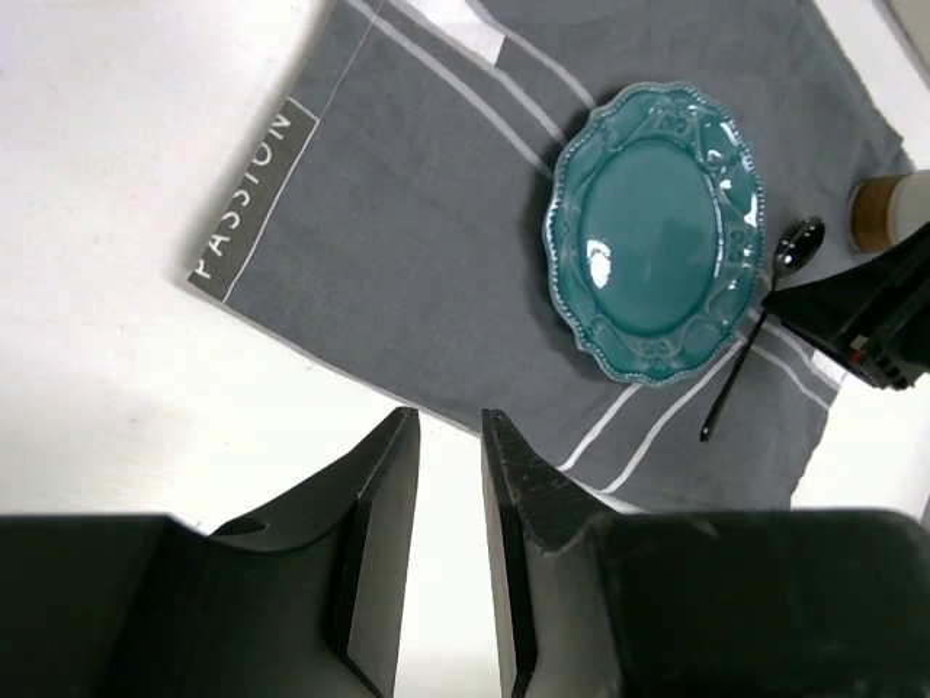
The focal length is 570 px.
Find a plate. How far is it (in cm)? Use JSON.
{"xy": [657, 233], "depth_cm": 40.3}
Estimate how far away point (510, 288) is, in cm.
35.7
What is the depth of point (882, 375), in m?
0.39
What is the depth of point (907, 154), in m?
0.55
